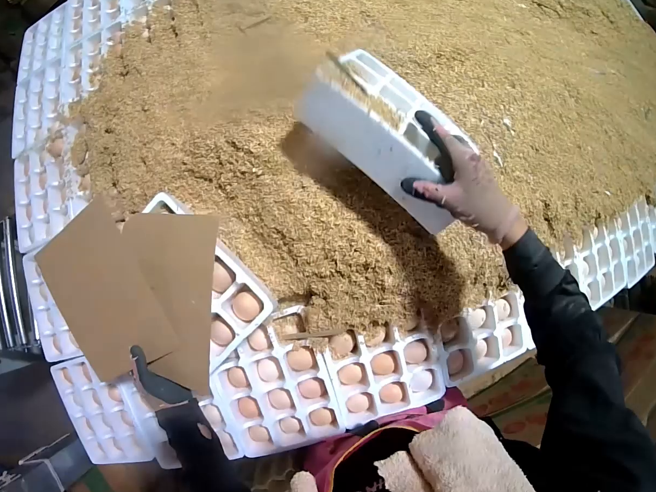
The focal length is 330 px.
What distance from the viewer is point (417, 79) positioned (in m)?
0.550

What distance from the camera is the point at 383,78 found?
17.24 inches

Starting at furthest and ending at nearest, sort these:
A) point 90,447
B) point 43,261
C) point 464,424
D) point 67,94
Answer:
1. point 67,94
2. point 90,447
3. point 43,261
4. point 464,424

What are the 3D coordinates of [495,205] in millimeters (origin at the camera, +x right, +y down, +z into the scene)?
(183, -43, 326)

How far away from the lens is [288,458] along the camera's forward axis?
586 mm

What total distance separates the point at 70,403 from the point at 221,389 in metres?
0.371

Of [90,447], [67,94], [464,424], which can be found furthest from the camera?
[67,94]

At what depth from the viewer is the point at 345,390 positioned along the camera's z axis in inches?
20.67

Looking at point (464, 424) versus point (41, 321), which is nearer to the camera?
point (464, 424)

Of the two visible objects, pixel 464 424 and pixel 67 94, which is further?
pixel 67 94

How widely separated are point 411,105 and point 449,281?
0.261 m

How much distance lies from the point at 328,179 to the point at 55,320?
0.613m

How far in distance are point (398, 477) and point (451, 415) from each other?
63mm

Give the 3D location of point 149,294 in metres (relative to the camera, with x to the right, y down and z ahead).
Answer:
(-0.231, 0.064, 0.389)

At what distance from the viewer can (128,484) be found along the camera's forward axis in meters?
0.531

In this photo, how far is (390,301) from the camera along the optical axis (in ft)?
1.619

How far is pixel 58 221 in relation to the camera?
518 millimetres

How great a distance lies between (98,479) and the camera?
1.697 feet

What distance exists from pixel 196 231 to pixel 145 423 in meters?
0.413

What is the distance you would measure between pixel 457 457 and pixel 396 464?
5.3 centimetres

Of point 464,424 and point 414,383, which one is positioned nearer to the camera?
point 464,424

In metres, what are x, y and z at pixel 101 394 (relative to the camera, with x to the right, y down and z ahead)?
(-0.430, 0.298, 0.493)

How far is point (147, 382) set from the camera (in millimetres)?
389
